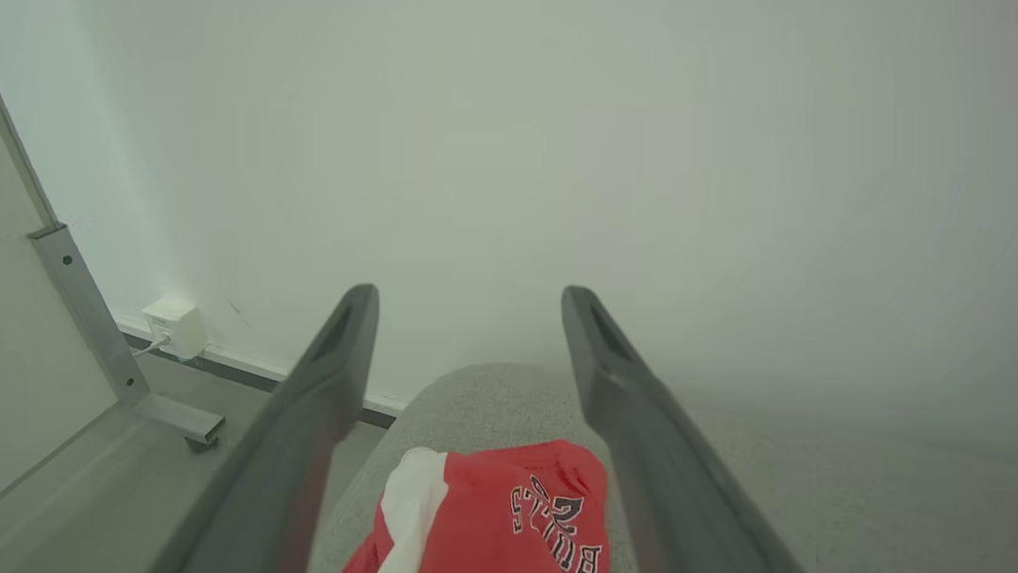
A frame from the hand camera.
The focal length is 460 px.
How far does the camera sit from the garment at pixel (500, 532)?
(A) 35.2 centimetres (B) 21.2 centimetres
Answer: (B)
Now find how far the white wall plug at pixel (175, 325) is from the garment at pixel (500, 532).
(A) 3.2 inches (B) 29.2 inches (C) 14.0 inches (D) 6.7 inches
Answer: (B)
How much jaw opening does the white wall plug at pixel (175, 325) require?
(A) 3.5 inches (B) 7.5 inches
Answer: (A)
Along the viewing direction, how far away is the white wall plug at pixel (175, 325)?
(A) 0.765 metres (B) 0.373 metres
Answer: (A)
